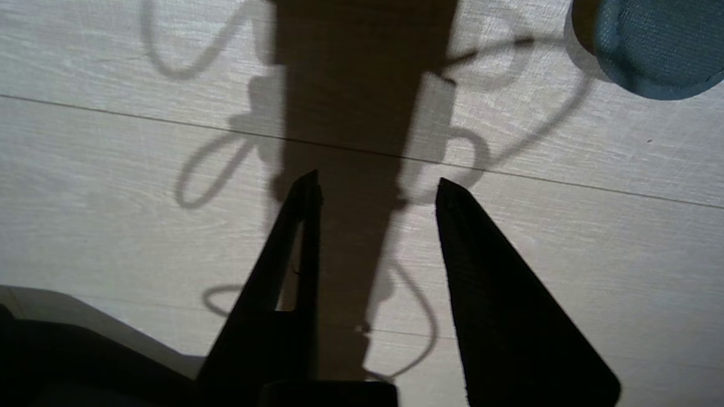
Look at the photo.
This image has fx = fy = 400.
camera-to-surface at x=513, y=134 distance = 25 centimetres
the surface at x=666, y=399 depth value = 49 centimetres
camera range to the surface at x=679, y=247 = 32 centimetres
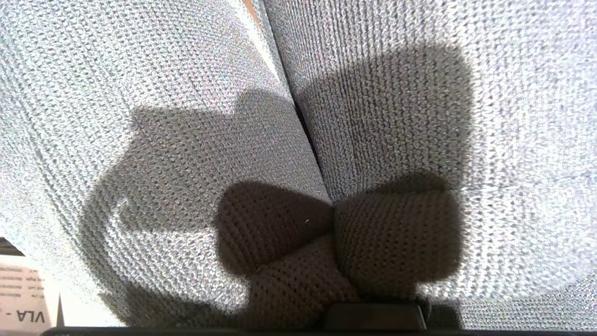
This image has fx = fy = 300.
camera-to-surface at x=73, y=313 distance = 35 centimetres
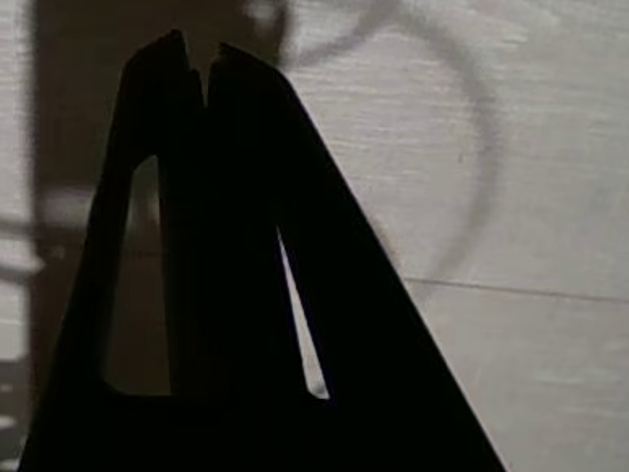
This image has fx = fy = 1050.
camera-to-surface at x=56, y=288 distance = 49 centimetres
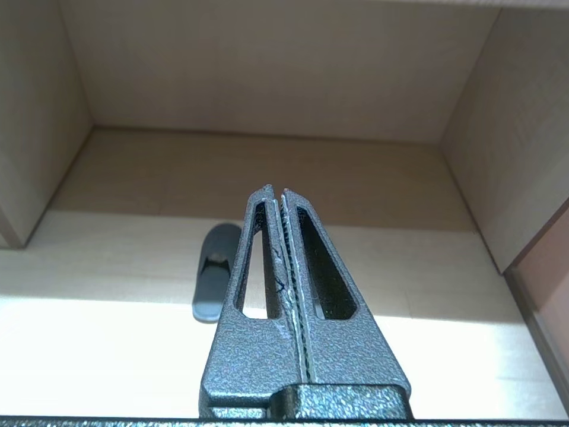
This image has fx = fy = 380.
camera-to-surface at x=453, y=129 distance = 123 centimetres
